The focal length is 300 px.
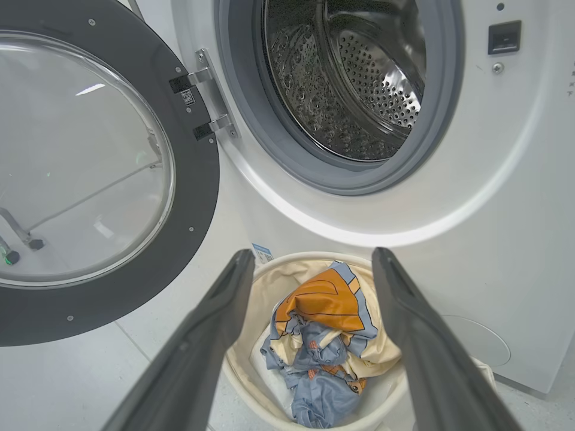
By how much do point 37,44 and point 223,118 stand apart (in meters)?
0.25

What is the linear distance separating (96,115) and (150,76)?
0.298 feet

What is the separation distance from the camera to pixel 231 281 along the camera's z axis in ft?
0.29

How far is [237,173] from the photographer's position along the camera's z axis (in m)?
0.60

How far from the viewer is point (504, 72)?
22.7cm

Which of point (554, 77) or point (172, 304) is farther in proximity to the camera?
point (172, 304)

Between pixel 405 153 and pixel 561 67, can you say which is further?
pixel 405 153

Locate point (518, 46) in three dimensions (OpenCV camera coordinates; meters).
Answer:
(0.181, -0.133, 0.211)

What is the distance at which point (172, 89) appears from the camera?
45.6 cm

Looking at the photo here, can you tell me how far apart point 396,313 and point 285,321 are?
0.30 m

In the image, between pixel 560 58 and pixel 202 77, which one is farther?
pixel 202 77

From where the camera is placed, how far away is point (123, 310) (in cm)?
52.6

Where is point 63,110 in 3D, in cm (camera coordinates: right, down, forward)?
(-28.5, -13.4, 39.3)

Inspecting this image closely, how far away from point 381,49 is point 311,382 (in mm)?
671

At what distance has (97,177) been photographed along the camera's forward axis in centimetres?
44.2

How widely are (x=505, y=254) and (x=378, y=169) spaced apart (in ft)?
0.58

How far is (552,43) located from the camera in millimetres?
186

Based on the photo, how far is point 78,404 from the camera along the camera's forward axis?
26.64 inches

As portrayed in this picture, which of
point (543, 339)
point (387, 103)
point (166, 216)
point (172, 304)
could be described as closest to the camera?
point (543, 339)

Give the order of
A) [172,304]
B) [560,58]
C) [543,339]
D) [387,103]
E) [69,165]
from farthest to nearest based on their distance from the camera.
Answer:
[172,304] → [387,103] → [69,165] → [543,339] → [560,58]

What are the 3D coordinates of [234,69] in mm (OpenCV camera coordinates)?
(-79, -219, 450)

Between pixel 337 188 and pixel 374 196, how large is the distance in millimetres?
65

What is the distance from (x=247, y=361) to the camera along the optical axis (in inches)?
17.86
